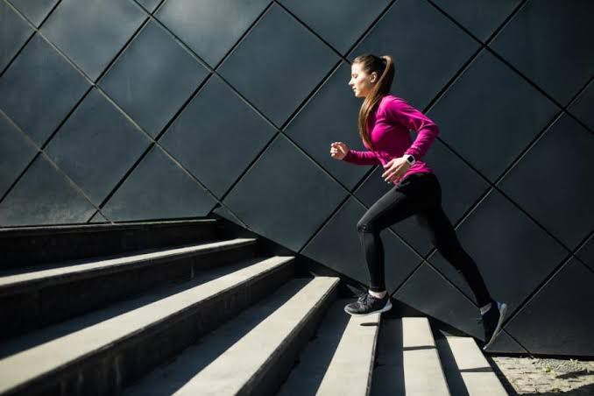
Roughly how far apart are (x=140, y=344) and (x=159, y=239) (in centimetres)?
200

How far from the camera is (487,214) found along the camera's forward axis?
4598mm

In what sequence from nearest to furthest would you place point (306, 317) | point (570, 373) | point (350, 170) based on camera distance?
point (306, 317) < point (570, 373) < point (350, 170)

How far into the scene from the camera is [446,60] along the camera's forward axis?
4.73 meters

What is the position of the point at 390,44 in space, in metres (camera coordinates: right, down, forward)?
(0.90, -1.49, 4.85)

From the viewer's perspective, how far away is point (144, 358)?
1971mm

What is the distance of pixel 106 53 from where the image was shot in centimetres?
539

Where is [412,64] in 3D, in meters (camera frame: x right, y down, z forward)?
(1.10, -1.28, 4.81)

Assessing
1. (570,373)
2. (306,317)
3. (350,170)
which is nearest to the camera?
(306,317)

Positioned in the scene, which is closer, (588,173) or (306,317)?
(306,317)

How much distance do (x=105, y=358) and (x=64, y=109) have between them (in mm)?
4438

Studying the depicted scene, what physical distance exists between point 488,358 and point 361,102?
263 cm

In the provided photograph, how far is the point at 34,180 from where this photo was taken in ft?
17.8

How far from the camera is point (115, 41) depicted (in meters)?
5.39

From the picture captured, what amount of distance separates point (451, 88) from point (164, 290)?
10.7ft

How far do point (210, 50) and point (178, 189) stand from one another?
148cm

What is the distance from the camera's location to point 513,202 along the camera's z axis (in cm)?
457

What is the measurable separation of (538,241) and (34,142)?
5.19m

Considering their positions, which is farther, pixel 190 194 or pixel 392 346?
pixel 190 194

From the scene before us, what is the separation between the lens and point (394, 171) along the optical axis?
9.52 feet

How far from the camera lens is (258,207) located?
5.05 metres

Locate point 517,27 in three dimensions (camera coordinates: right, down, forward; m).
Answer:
(2.04, -1.58, 4.65)
